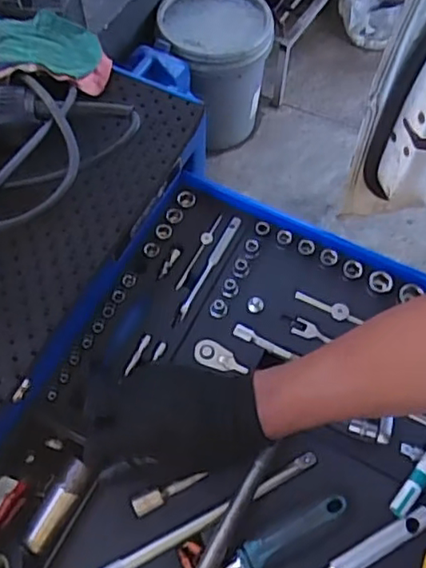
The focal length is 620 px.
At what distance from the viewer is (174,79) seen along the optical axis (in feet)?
4.657

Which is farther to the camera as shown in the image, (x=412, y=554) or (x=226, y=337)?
(x=226, y=337)

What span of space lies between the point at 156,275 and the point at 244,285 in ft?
0.303

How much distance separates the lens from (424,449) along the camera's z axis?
22.51 inches

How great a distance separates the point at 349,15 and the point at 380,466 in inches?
69.88

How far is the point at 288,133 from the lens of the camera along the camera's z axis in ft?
6.006

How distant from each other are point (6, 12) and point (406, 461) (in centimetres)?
101.2

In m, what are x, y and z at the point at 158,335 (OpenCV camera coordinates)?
(-0.053, 0.049, 0.617)

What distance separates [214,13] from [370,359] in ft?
4.122

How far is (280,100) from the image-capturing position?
185.3cm

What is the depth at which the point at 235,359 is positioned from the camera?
0.609 metres

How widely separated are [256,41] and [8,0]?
621 mm

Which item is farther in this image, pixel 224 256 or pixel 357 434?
pixel 224 256

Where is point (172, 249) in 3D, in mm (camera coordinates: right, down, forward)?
(-43, -37, 656)

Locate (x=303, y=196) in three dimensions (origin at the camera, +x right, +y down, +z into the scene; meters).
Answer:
(0.267, -0.260, 1.807)

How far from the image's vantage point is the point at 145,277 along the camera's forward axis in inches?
25.48

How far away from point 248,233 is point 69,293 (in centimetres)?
21.0

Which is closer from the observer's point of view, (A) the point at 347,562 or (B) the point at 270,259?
(A) the point at 347,562

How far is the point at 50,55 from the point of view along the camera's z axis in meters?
0.639

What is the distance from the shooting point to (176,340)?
0.611 m

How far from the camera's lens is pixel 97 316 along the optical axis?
2.020 feet
